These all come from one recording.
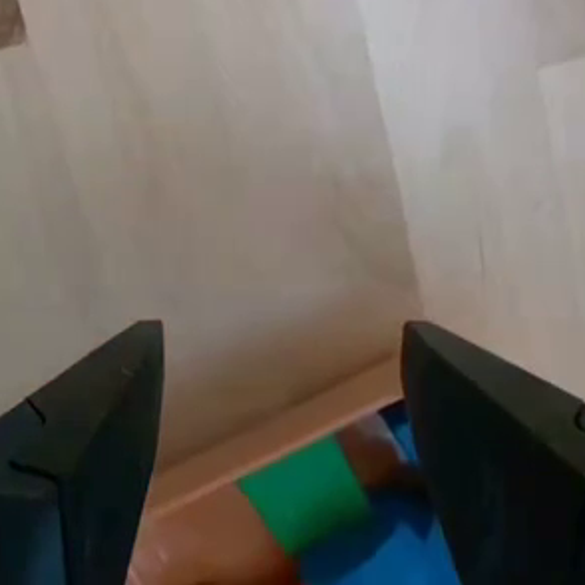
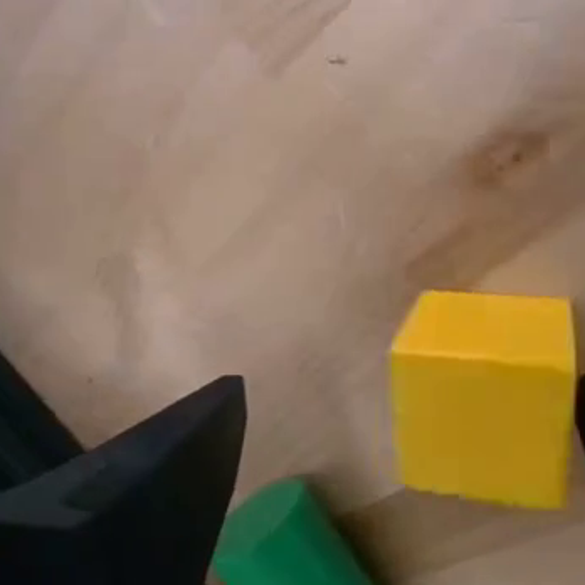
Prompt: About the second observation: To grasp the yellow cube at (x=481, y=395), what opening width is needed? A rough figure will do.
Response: 0.03 meters

